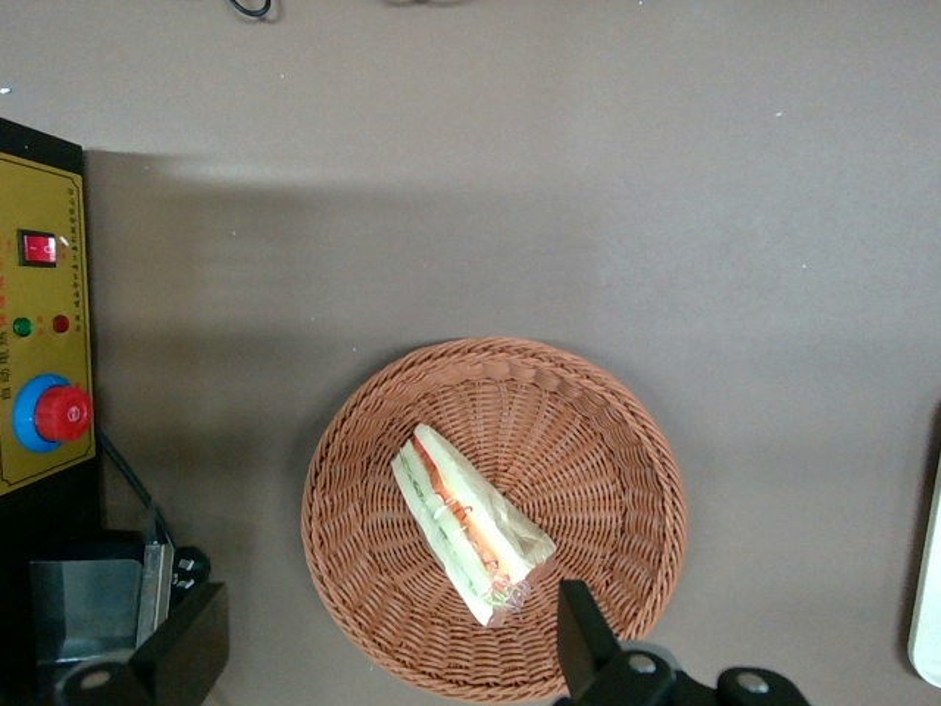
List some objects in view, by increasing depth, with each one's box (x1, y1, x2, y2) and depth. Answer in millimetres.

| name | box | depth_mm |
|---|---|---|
| wrapped sandwich | [391, 425, 556, 627] | 378 |
| yellow control box | [0, 151, 96, 496] | 403 |
| brown wicker basket | [301, 338, 685, 702] | 463 |

